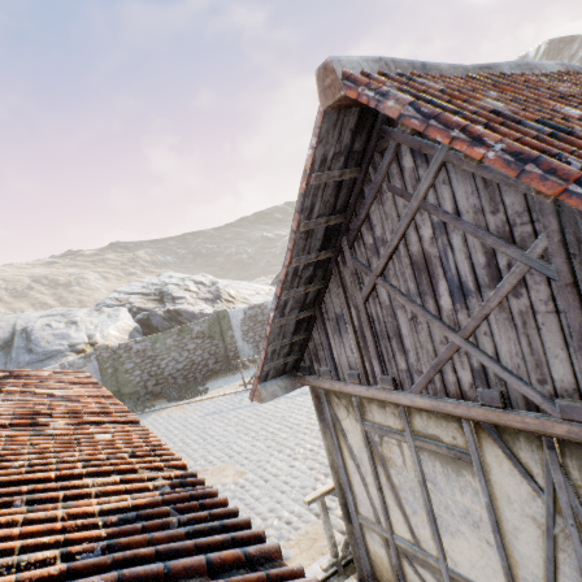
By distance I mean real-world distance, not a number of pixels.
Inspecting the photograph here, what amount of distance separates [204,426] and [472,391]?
12.2m

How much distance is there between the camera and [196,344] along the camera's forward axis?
848 inches

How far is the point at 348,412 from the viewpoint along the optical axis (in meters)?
5.66

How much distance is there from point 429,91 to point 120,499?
3.67m

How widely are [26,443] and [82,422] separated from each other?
1148mm

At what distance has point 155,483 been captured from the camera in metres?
3.35

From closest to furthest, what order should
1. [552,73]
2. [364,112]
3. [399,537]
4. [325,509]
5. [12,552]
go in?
[12,552], [364,112], [552,73], [399,537], [325,509]

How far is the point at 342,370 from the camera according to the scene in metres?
5.11

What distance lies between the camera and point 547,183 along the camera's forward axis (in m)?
2.17

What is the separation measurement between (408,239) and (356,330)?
1.31m

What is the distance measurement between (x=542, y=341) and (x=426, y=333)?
3.18ft

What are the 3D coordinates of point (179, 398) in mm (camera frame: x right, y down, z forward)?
(-4954, 4680, 18304)

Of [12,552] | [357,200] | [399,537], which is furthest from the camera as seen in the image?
[399,537]

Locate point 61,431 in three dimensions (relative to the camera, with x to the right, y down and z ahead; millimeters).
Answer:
(-2606, 1588, 4595)

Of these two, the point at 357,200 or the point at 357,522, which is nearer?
the point at 357,200

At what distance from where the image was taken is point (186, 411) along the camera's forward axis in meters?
16.7

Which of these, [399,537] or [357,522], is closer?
[399,537]

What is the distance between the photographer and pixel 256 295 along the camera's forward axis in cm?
3658

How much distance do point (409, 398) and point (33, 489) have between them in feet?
10.9

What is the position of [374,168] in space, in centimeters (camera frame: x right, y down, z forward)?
(77, -115, 390)

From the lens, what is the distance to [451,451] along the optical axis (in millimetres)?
4367

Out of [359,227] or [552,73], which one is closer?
[359,227]

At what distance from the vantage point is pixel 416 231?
12.2 ft
